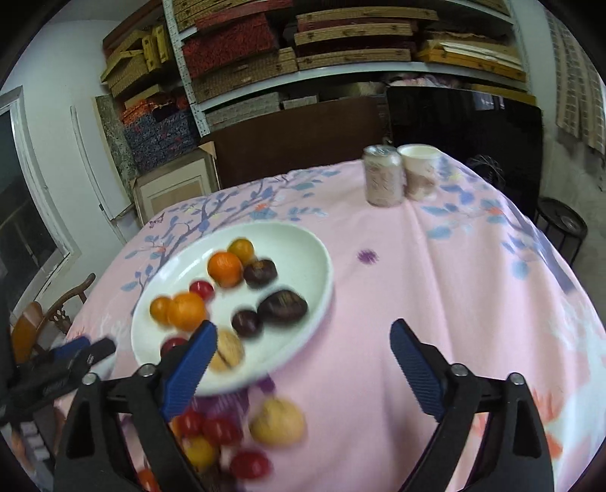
Distance of the spot at [430, 227] from the lens? Give it in centimetres. 29.4 cm
what's the real distance the spot at [284, 224] to the spot at [176, 386]
Give it in centimetres. 26.8 cm
Now find how far the spot at [430, 227] is from the spot at [424, 317]. Give it in centimetres. 15.4 cm
Between the spot at [405, 301] and the spot at [124, 158], how far is it? Give it in centimetres. 170.5 cm
